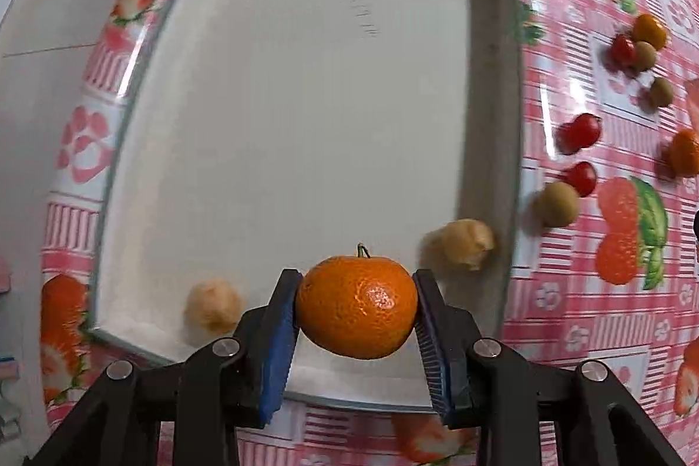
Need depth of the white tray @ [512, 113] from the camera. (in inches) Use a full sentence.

The camera sees the white tray @ [512, 113] at a depth of 7.2in.

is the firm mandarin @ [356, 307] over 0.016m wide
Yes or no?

yes

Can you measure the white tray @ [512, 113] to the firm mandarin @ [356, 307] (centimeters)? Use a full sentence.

The actual distance between the white tray @ [512, 113] and the firm mandarin @ [356, 307] is close to 14.3cm.

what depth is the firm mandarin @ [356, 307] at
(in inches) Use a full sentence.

Measured from the camera, the firm mandarin @ [356, 307] is 3.6in away.

